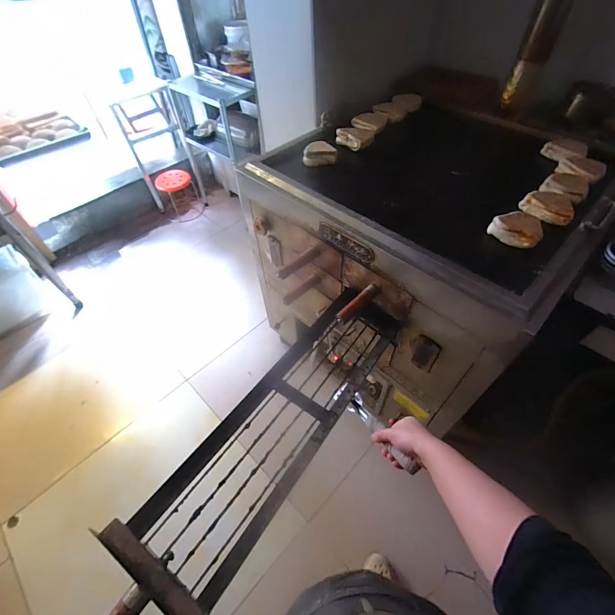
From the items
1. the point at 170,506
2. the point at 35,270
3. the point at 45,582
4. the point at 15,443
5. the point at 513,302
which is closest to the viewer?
the point at 170,506

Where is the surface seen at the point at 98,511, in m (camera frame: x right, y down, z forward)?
(-0.845, 0.824, 1.327)

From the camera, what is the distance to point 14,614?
44.32 inches

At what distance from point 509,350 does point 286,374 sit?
468 millimetres

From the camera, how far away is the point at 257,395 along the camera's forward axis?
676 millimetres

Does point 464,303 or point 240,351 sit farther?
point 240,351

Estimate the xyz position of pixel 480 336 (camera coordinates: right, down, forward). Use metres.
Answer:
(0.366, 0.061, 0.694)

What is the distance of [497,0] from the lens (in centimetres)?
126.4

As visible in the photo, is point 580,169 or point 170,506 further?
point 580,169

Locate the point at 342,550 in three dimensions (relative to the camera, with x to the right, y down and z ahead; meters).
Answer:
(0.128, 0.883, 1.194)

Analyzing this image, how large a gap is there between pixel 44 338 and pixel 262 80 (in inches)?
70.09

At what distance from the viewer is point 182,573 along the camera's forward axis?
477 millimetres

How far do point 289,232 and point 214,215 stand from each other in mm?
1699

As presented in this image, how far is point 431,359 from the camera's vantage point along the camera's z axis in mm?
823

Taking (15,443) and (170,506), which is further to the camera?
(15,443)

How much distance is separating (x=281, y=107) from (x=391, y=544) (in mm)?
1674

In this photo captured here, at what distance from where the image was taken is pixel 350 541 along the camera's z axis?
3.945ft

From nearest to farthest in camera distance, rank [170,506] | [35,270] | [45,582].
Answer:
1. [170,506]
2. [45,582]
3. [35,270]

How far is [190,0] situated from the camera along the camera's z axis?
1869 millimetres

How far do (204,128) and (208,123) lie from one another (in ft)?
0.158

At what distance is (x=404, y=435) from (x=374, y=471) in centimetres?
86.3

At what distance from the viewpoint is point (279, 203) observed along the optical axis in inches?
36.22

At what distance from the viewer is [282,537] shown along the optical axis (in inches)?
48.12
